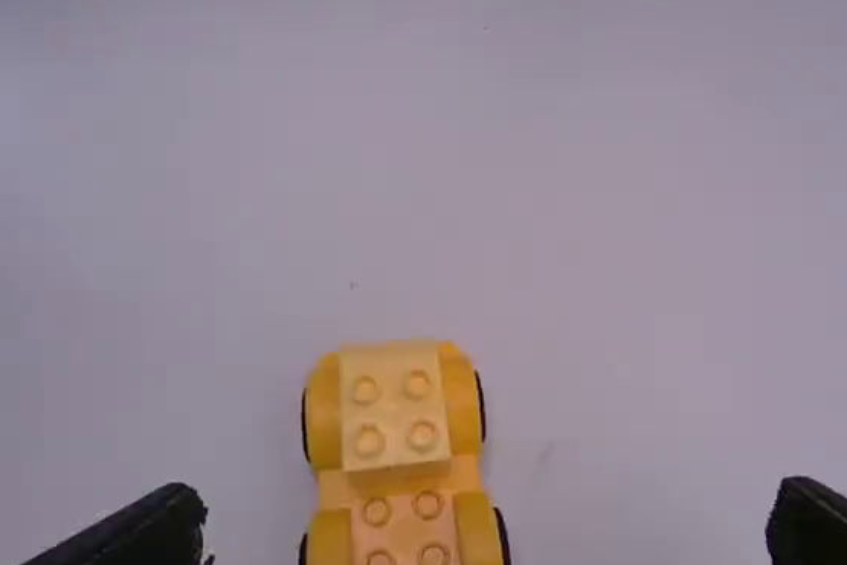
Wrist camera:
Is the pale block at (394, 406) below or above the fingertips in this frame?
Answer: above
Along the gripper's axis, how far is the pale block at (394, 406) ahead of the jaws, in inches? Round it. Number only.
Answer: 3
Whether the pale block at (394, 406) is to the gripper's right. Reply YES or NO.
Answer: NO
